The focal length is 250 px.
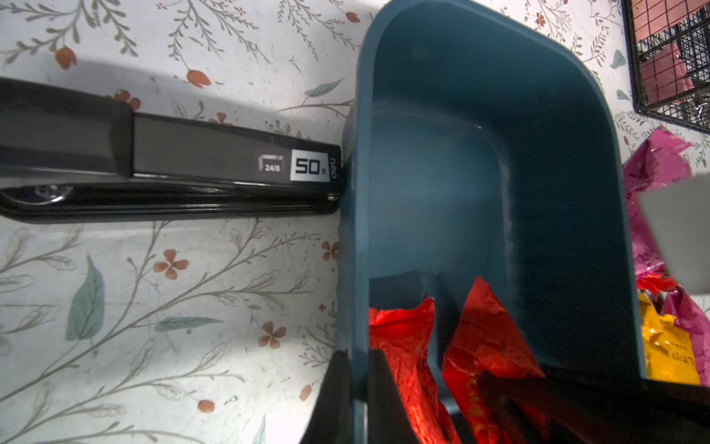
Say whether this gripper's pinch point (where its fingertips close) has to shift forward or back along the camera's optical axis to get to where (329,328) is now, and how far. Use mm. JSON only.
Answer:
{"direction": "forward", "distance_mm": 52}

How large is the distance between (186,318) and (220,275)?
2.5 centimetres

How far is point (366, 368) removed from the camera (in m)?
0.079

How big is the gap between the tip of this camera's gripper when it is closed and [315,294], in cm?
5.8

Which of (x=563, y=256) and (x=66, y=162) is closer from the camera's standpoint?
(x=66, y=162)

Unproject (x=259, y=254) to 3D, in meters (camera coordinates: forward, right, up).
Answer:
(0.140, -0.053, -0.017)

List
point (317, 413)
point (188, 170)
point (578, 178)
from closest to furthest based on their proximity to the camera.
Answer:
point (317, 413) → point (188, 170) → point (578, 178)

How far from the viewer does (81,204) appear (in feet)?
0.366

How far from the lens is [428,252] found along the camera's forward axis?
16.8cm

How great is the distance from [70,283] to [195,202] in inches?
2.49

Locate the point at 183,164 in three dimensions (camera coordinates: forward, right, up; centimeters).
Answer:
(9.3, -6.4, 2.0)

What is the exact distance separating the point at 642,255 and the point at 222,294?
11.79 inches

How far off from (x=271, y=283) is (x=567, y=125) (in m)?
0.207

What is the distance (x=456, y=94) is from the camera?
0.166 meters

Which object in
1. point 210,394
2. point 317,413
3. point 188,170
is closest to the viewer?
point 317,413

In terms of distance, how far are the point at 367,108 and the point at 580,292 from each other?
17.1cm

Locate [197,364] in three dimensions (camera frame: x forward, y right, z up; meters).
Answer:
(0.126, -0.079, -0.067)

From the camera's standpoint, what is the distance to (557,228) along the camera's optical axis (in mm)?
167

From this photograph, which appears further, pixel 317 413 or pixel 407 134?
pixel 407 134

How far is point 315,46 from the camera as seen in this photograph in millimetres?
163

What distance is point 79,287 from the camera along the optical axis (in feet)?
0.376

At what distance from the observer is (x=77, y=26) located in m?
0.124

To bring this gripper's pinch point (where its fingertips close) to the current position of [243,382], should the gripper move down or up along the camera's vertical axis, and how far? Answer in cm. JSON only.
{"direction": "down", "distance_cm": 2.9}

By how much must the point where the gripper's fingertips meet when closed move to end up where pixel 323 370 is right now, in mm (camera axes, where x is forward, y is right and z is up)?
(49, -18, -30)

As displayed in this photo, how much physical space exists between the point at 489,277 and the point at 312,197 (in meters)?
0.140

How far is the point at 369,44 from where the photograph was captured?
92 mm

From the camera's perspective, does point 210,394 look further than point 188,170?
Yes
